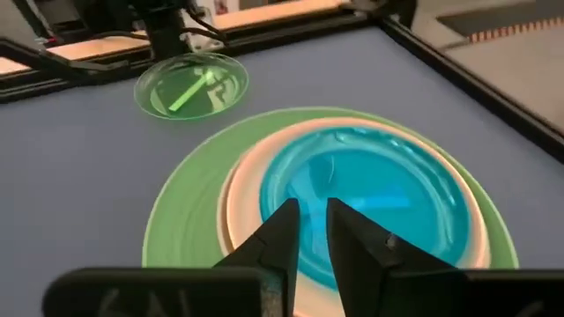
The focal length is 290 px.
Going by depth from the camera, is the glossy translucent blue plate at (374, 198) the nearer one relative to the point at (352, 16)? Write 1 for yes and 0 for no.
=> 1
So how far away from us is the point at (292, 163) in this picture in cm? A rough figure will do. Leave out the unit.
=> 25
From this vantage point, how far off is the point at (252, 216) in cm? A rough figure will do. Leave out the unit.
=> 22
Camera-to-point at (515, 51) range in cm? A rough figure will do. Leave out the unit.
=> 213
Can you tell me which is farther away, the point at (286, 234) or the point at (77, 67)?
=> point at (77, 67)
